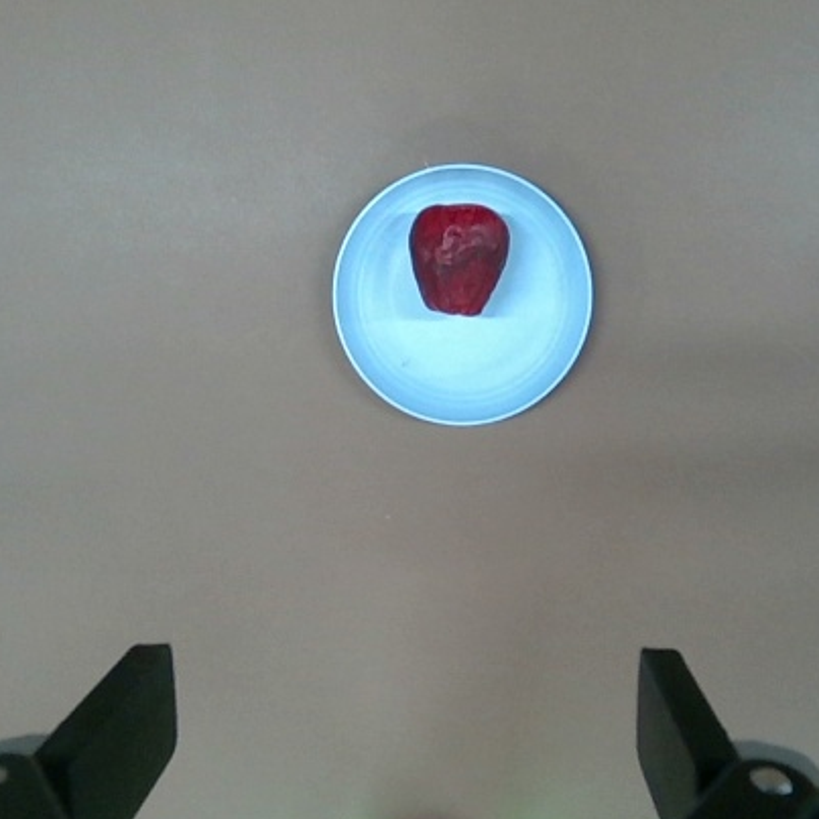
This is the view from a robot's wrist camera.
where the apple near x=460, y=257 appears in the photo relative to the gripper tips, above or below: above
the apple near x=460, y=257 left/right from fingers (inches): right by 0.5
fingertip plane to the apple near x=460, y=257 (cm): 40.3
